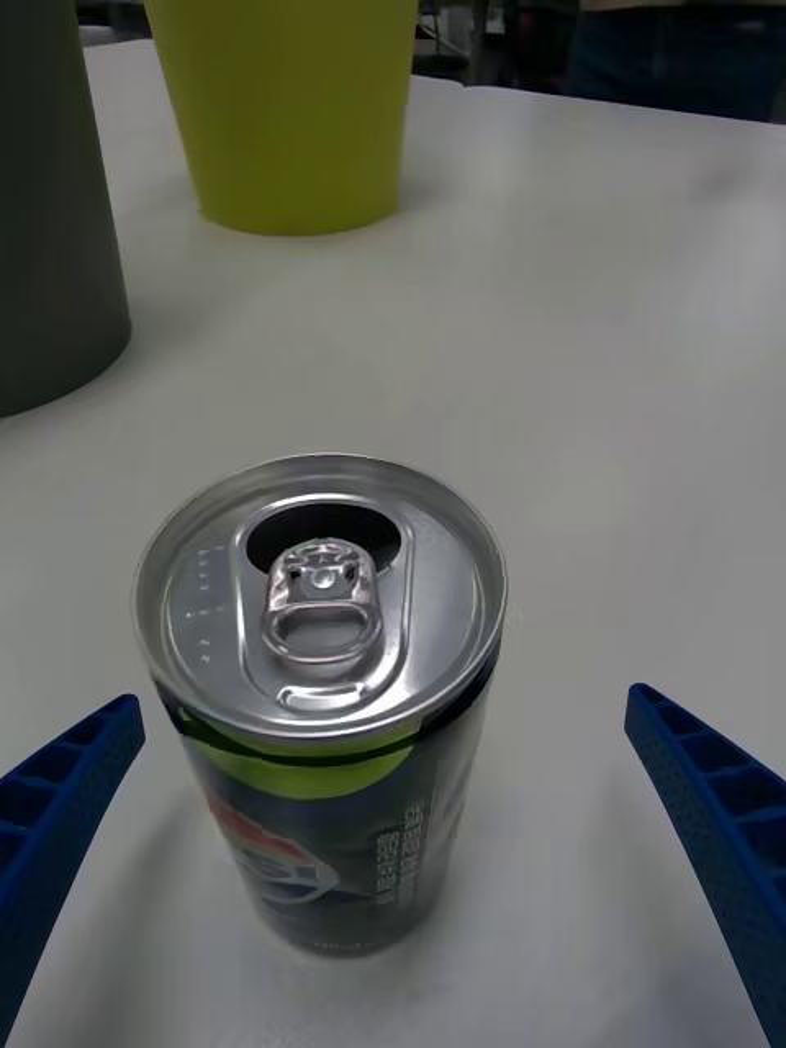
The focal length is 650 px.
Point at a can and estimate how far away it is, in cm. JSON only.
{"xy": [328, 672], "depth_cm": 8.4}
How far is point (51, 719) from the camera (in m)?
0.190
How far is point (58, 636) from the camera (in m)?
0.211
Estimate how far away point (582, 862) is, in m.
0.165
